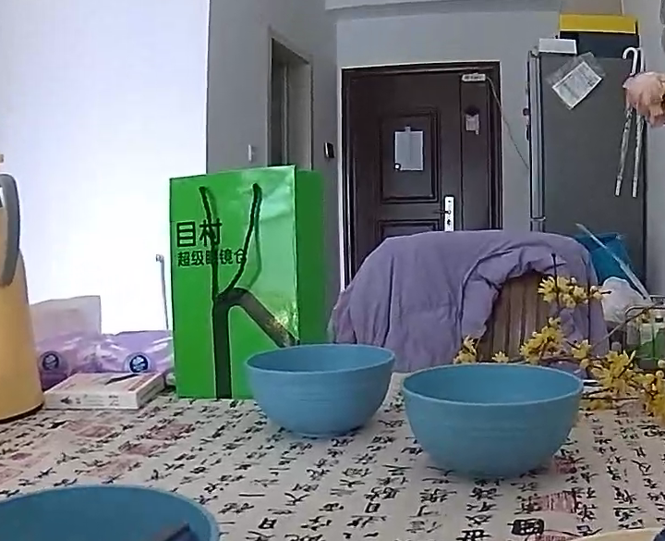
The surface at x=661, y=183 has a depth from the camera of 260.5 cm.
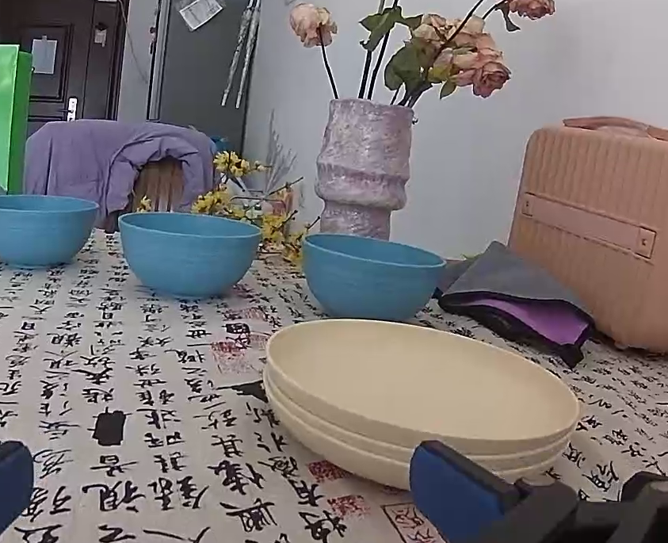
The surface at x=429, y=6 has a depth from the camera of 135.7 cm.
